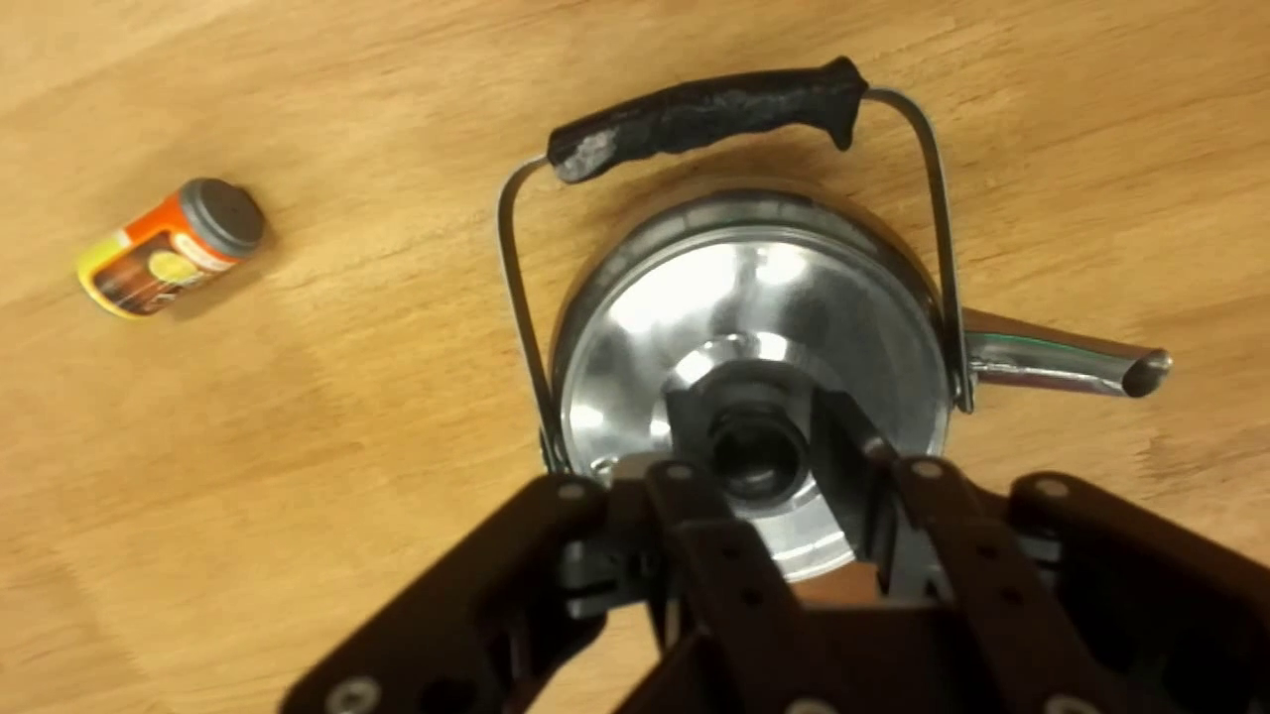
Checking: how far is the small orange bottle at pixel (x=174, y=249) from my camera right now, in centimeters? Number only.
23.1
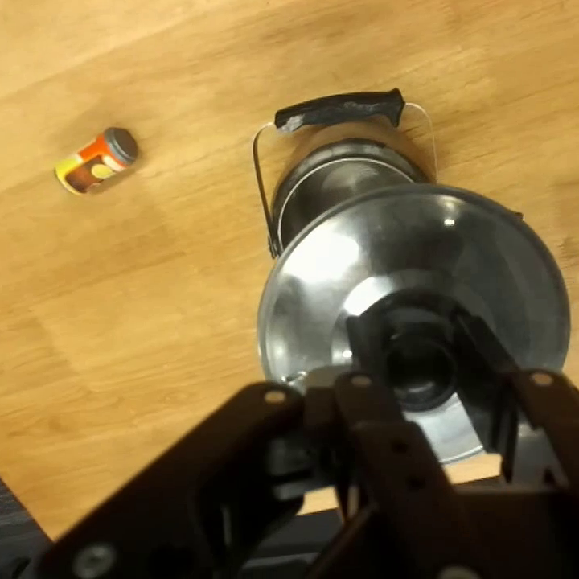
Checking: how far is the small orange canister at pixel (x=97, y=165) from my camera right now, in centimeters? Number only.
40.7
